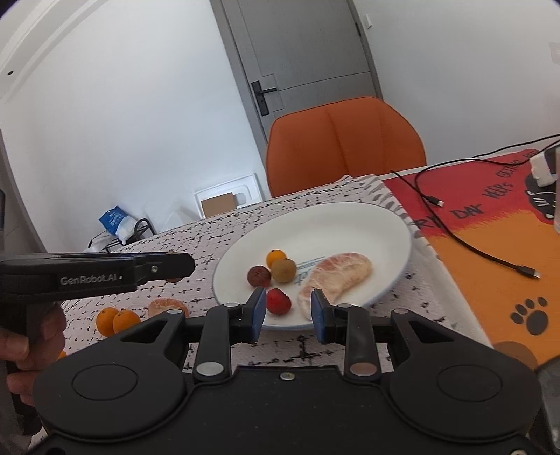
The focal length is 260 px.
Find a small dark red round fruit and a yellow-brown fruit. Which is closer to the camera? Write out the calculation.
Small dark red round fruit: at (279, 303), depth: about 22.5 cm
Yellow-brown fruit: at (282, 269), depth: about 26.7 cm
Depths: 22.5 < 26.7
Closer to the camera: small dark red round fruit
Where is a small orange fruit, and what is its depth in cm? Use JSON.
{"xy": [125, 318], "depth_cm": 25.7}
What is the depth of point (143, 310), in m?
0.31
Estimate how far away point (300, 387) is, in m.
0.05
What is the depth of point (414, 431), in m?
0.04
